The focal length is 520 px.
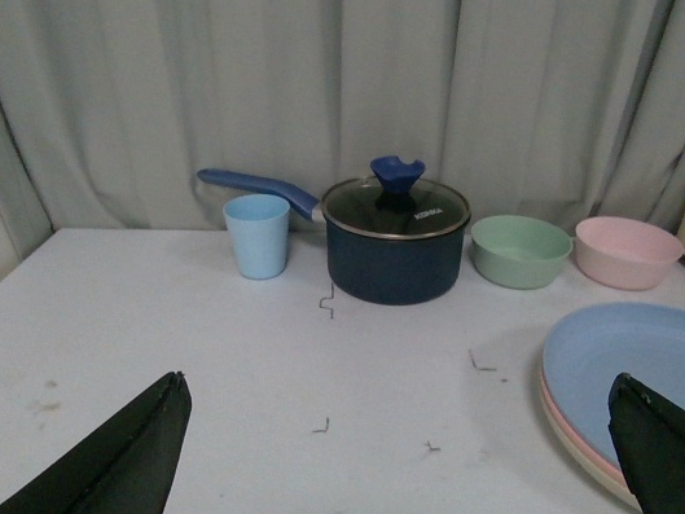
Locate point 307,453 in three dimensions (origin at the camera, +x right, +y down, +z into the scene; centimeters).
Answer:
(-2.7, 15.5, 40.2)

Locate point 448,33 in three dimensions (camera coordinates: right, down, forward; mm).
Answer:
(114, -241, 561)

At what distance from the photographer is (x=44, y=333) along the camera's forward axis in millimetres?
534

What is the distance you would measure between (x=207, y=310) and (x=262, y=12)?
32.4 cm

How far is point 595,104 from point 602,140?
0.045m

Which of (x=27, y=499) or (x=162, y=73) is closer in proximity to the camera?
(x=27, y=499)

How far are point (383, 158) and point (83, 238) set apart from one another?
43.8 cm

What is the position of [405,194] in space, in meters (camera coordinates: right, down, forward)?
(0.072, -0.070, 0.588)

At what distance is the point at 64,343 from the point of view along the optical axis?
0.520 meters

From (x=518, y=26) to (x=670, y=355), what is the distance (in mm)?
364

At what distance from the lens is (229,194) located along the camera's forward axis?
68.2 centimetres

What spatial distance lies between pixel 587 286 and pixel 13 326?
65.1 cm

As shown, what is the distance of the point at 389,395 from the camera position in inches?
18.02

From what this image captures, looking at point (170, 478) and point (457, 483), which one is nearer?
point (170, 478)

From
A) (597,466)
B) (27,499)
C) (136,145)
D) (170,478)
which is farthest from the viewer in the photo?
(136,145)

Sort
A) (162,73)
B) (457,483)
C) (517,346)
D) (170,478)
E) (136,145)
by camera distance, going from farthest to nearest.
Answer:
(136,145) → (162,73) → (517,346) → (457,483) → (170,478)

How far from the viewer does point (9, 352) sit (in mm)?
507

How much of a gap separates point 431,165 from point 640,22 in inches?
10.35

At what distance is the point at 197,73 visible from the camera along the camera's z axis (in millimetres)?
592

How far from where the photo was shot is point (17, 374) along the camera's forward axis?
480 mm

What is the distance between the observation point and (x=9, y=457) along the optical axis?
397 mm

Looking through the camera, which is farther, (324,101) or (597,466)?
(324,101)

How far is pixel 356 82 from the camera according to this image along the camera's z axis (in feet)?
1.918
